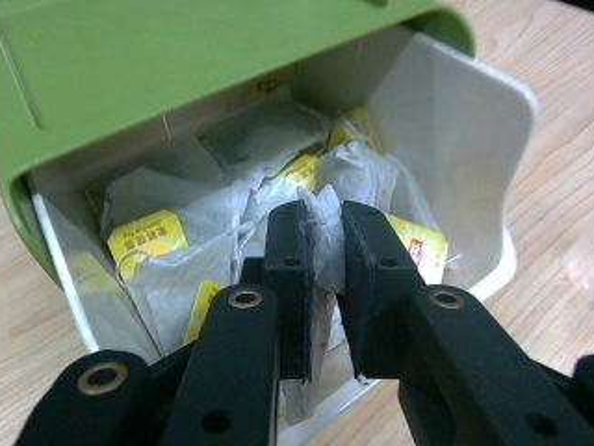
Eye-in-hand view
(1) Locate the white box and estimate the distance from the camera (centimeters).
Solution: x=470, y=140, 14 cm
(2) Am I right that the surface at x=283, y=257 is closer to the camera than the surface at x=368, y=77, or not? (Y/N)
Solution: Y.
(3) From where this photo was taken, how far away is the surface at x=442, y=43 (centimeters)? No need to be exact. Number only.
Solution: 14
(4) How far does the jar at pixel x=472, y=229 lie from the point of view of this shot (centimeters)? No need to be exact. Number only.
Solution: Jar not found.
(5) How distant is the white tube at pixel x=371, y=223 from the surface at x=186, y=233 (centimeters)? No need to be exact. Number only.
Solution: White tube not visible.
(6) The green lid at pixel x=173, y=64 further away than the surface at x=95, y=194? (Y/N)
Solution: N.
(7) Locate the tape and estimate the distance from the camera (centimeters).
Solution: No tape in view.
